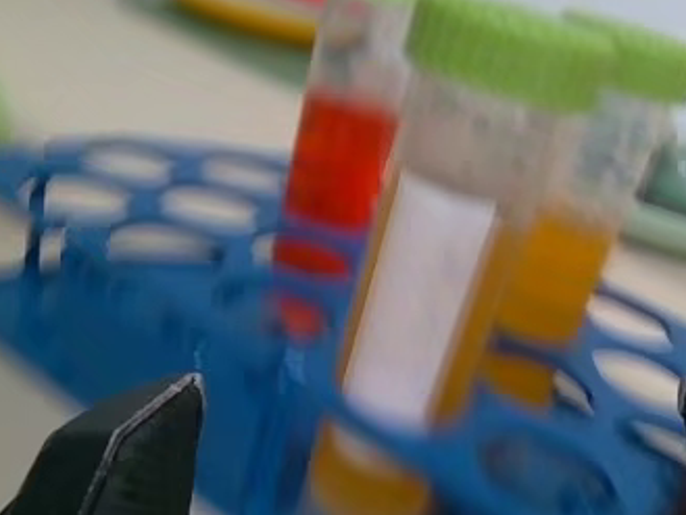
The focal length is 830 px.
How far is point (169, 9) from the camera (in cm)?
73.2
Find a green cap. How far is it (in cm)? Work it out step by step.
Position in the image: (505, 48)
Opposite edges: (411, 21), (608, 80)
Size in the image = sqrt((608 - 411)**2 + (80 - 21)**2) = 206 px
Actual size ~ 3.6 cm
Depth = focal length * actual size / size in the image = 830 * 3.6 / 206 = 14.5 cm
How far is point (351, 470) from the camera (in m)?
0.178
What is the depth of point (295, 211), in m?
0.247
